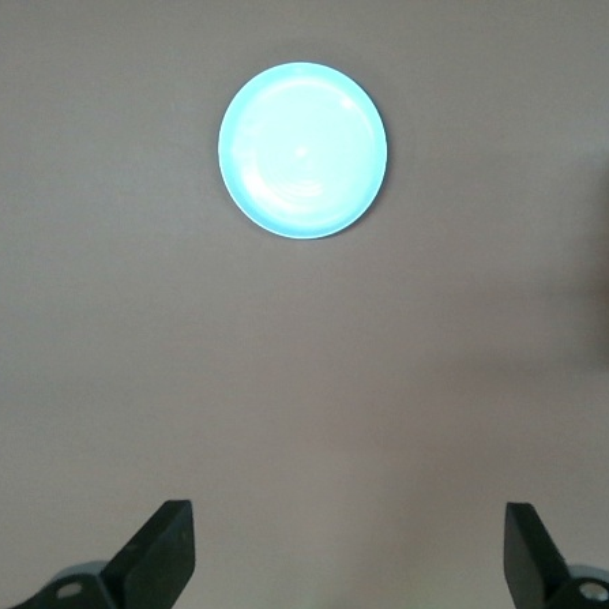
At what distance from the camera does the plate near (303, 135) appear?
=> I'd say 23.0 inches.
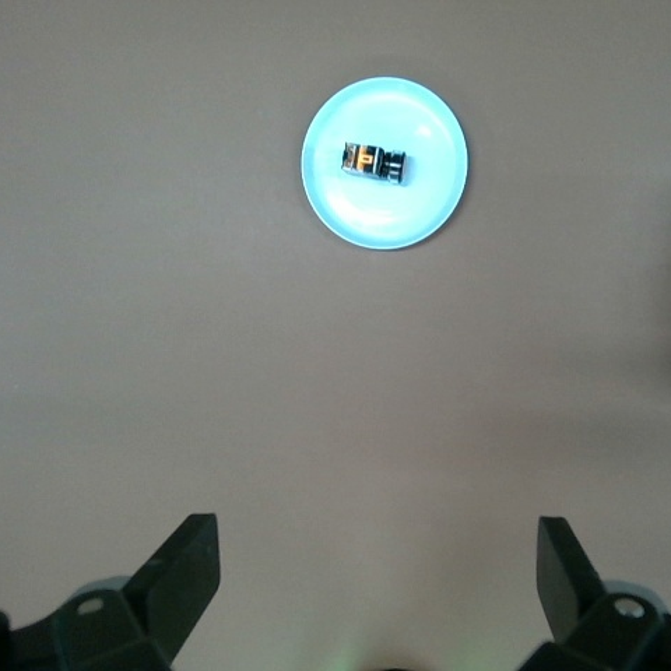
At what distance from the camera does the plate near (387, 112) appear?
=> I'd say 23.7 inches.
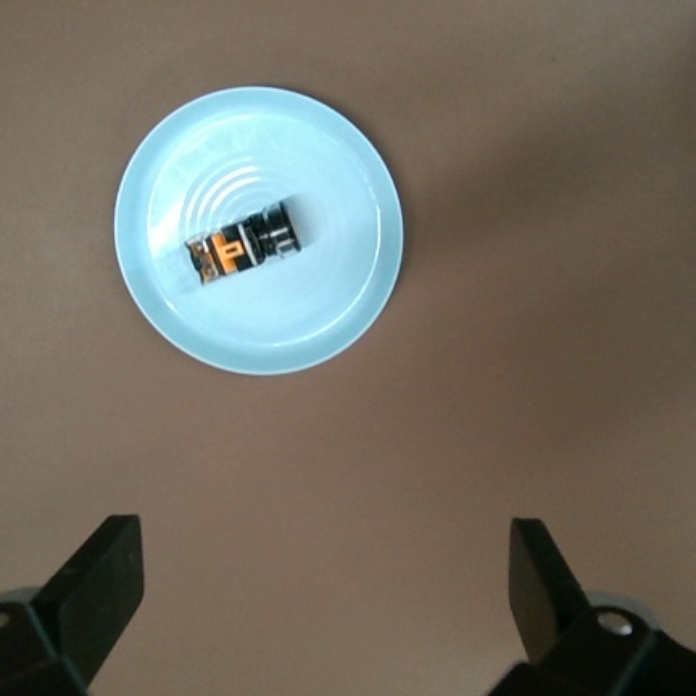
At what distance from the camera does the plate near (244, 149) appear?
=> I'd say 15.8 inches.
